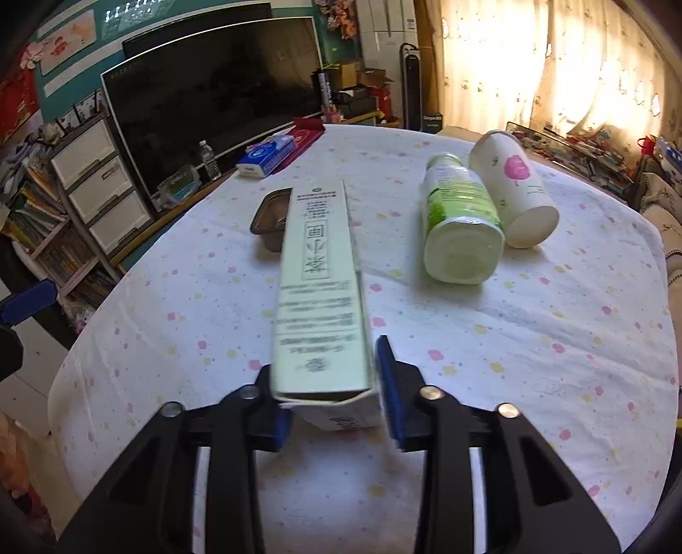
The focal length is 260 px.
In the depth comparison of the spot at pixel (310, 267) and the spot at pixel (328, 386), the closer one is the spot at pixel (328, 386).
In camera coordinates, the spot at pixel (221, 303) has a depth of 7.3 inches.
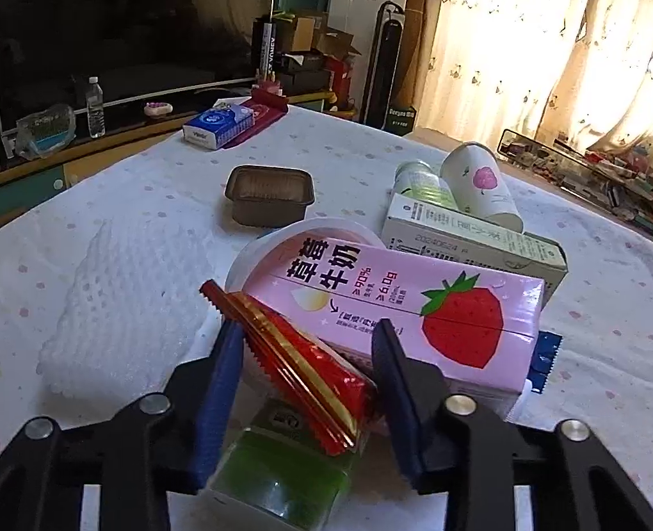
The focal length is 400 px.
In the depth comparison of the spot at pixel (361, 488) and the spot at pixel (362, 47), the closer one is the spot at pixel (361, 488).
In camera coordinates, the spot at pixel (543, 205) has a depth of 15.5 inches.
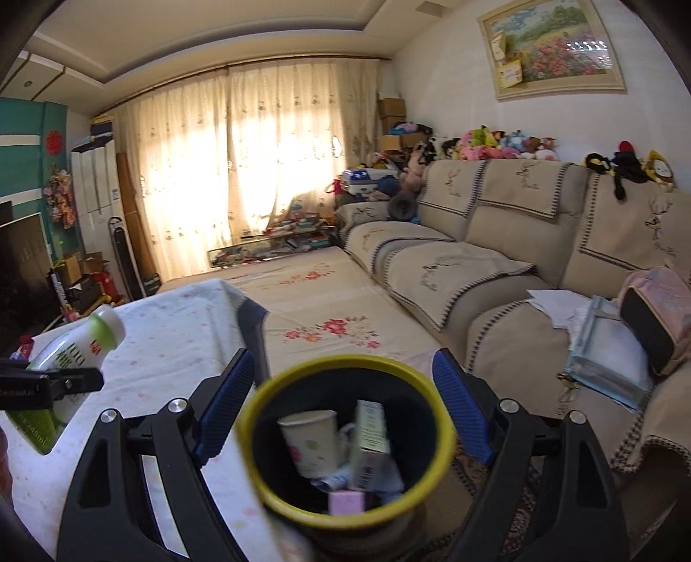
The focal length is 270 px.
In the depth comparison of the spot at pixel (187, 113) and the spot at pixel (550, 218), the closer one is the spot at pixel (550, 218).
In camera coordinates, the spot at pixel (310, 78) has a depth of 85.7 inches.
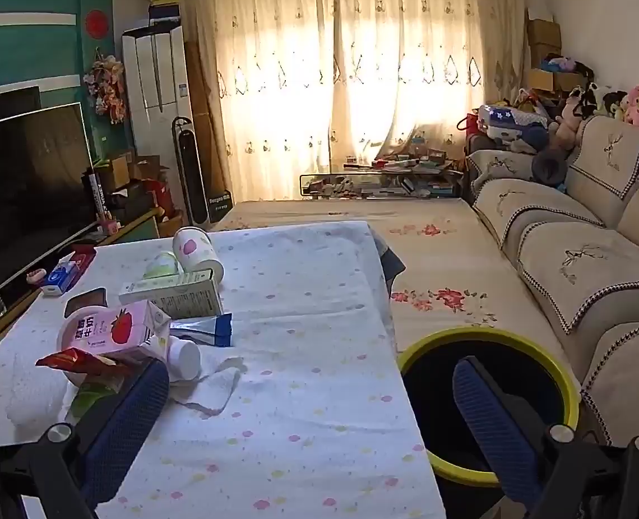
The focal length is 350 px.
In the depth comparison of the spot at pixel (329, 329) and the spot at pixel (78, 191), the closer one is the spot at pixel (329, 329).
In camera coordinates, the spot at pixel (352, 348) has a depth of 13.9 inches.
